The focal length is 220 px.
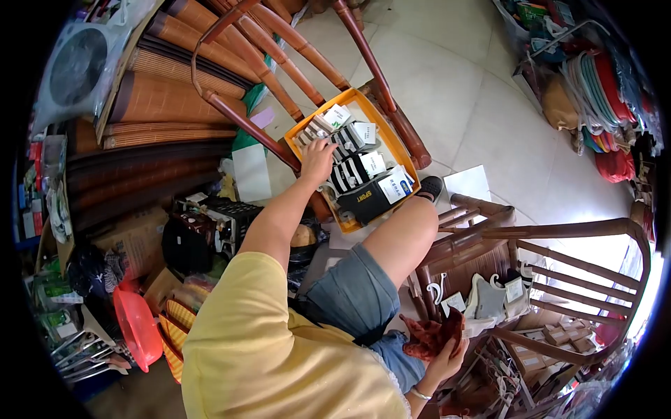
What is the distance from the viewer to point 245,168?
1.019m

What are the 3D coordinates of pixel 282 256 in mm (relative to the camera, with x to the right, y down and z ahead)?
(-89, 81, 312)

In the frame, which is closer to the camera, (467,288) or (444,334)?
(444,334)

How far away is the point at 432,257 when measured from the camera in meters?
0.500

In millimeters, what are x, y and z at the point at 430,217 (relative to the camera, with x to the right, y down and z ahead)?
(199, 33, 449)

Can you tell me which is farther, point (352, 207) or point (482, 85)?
point (482, 85)

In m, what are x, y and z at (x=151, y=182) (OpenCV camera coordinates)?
(-0.854, -0.092, 0.679)

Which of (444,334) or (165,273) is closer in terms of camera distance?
(444,334)

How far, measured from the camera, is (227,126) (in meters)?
0.956

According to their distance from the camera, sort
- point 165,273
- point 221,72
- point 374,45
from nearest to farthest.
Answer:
point 165,273 < point 221,72 < point 374,45

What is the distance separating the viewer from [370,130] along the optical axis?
1.936ft

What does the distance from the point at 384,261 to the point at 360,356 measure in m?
0.213

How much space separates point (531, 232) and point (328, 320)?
0.491 meters

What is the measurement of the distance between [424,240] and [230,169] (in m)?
1.007

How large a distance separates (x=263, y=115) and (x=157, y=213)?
2.333 ft

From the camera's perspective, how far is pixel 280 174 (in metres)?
1.006

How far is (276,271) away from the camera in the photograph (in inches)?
10.04

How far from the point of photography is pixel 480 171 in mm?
825

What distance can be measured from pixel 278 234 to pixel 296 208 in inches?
3.63

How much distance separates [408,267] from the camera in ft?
1.472

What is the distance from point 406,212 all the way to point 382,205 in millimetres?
117

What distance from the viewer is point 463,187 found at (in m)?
0.847

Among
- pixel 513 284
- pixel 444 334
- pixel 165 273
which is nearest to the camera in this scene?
pixel 444 334
